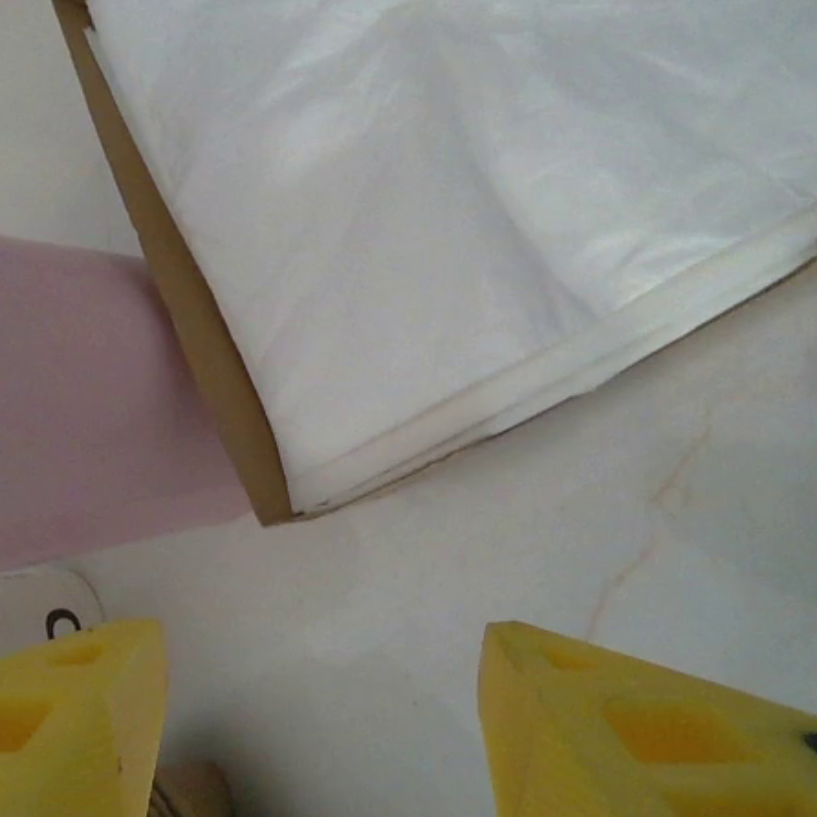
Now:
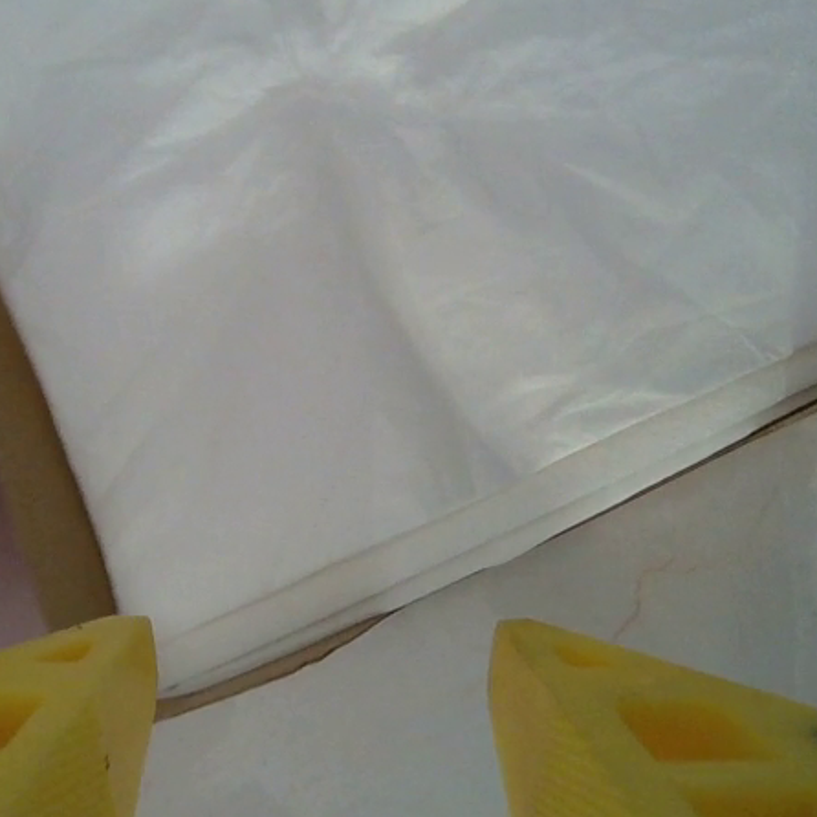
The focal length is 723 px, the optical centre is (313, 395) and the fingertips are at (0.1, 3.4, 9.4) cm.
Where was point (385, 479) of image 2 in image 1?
[490, 327]
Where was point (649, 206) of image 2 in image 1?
[706, 82]
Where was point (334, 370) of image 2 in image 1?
[446, 243]
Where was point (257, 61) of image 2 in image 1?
out of view
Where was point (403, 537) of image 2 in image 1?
[506, 373]
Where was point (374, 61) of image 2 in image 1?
out of view
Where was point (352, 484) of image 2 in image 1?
[463, 333]
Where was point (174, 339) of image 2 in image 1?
[314, 229]
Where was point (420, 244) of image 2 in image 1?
[515, 131]
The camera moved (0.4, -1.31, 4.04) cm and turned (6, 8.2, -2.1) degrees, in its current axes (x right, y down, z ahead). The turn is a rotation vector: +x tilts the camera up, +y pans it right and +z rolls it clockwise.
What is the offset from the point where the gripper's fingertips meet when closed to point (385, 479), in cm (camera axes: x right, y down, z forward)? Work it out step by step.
Same point in image 1: (490, 327)
Lens distortion: small
Without the rotation = (490, 327) rotated by (-6, -8.2, 2.1) degrees = (384, 408)
Disparity in y = 408 - 479 = -71 px
Pixels from centre = 408 - 395 = 13 px
Depth = (focal length × move down - pixels from centre × move ahead) / disparity = (723 × (-1.31) - 13 × 4.04) / (-71) = (-947.13 - 52.52) / (-71) = -999.65 / (-71) = 14.1 cm
Right of the camera = (x - centre x) × depth / focal length = (385 - 313) × 14.1 / 723 = 1.4 cm
Down from the camera = (y - centre y) × depth / focal length = (479 - 395) × 14.1 / 723 = 1.6 cm
From the fingertips = (right, down, depth) - fingertips = (1.4, 1.6, 14.1) - (0.1, 3.4, 9.4) = (1.3, -1.8, 4.7) cm
Between the fingers? no
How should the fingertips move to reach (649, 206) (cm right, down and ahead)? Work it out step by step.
Same point in image 1: (706, 82)
Lens distortion: small
Without the rotation = (706, 82) rotated by (-6, -8.2, 2.1) degrees = (578, 196)
Disparity in x = 578 - 649 = -71 px
Pixels from centre = 578 - 313 = 265 px
Depth = (focal length × move right - pixels from centre × move ahead) / disparity = (723 × 0.4 - 265 × 4.04) / (-71) = (289.2 - 1070.6) / (-71) = -781.4 / (-71) = 11.0 cm
Right of the camera = (x - centre x) × depth / focal length = (649 - 313) × 11.0 / 723 = 5.1 cm
Down from the camera = (y - centre y) × depth / focal length = (206 - 395) × 11.0 / 723 = -2.9 cm
From the fingertips = (right, down, depth) - fingertips = (5.1, -2.9, 11.0) - (0.1, 3.4, 9.4) = (5.0, -6.3, 1.6) cm
Between the fingers? no
